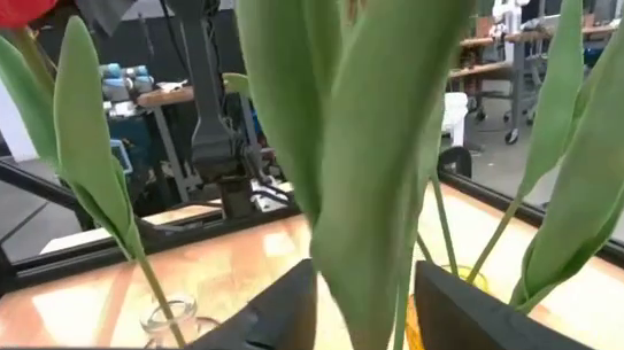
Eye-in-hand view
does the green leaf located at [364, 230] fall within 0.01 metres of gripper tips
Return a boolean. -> False
